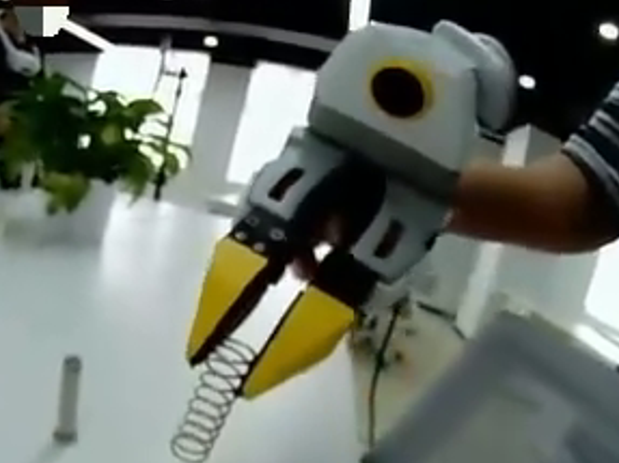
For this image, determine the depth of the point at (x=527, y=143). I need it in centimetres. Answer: 447 centimetres.
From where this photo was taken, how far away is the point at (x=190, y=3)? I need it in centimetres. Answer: 434 centimetres.
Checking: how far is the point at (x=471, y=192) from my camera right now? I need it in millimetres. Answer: 328 millimetres.
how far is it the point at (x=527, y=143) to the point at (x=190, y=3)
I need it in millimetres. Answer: 3693 millimetres.
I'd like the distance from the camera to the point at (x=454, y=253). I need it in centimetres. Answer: 479 centimetres.
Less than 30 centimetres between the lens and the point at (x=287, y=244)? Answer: Yes.
